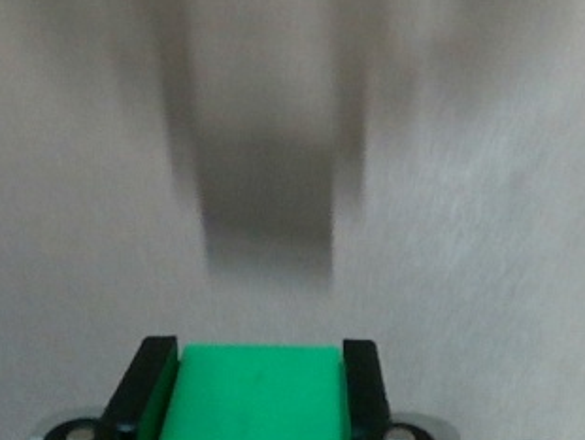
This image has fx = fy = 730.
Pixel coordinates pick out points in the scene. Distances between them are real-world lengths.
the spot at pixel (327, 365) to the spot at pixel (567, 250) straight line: 8 cm
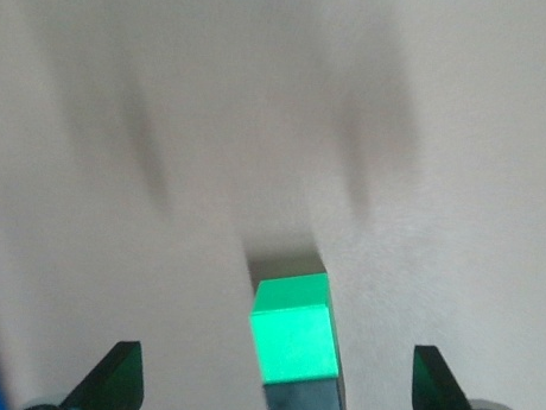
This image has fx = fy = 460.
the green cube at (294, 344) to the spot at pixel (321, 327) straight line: 1 cm
